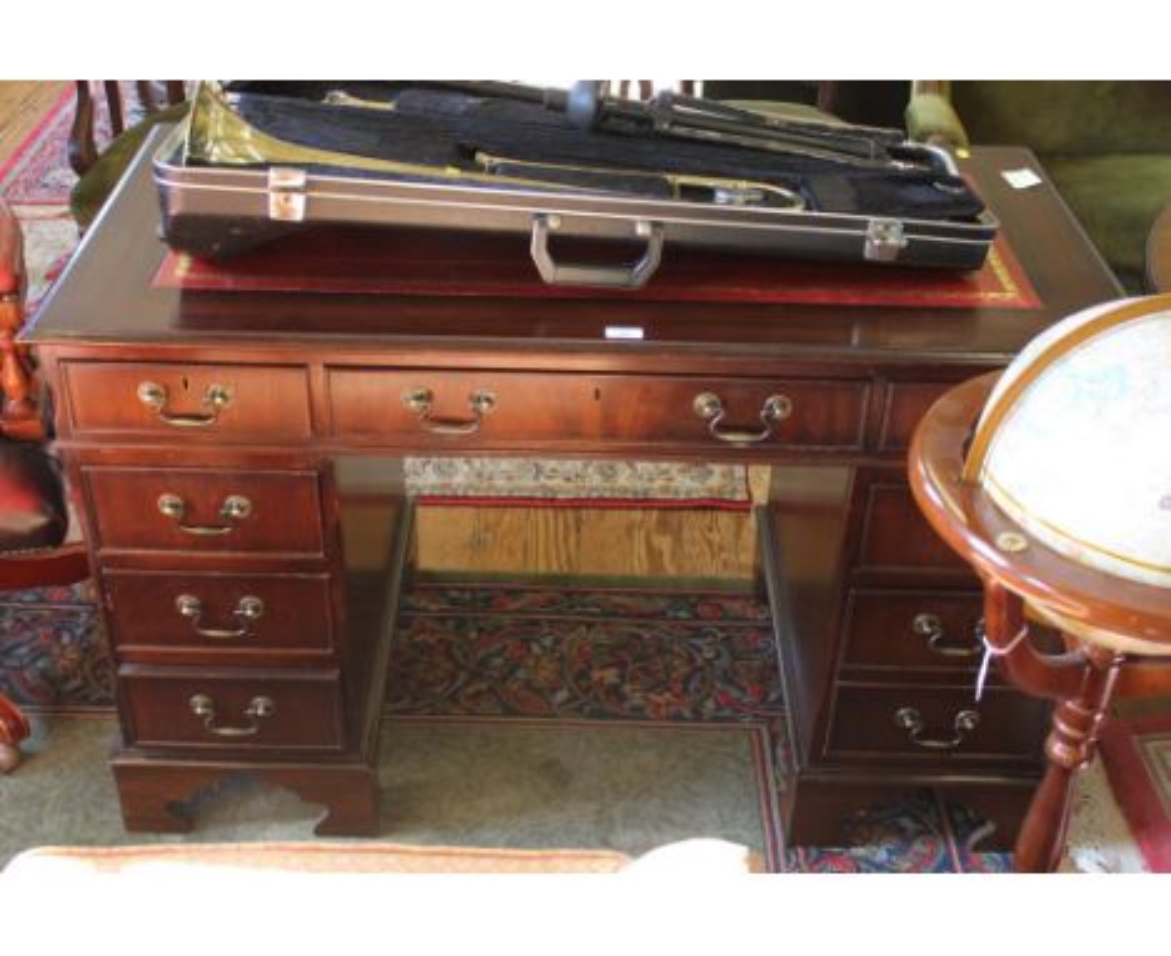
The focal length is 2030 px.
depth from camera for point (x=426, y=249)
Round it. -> 230 centimetres.
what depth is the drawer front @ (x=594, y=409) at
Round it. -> 222 centimetres.
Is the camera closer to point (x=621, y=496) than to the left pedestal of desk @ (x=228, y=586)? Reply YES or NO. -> NO.
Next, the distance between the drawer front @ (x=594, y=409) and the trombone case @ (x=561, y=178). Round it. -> 26 centimetres.
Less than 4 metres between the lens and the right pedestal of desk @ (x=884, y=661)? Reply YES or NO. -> YES.
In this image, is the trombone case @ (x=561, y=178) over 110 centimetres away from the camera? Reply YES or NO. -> YES.
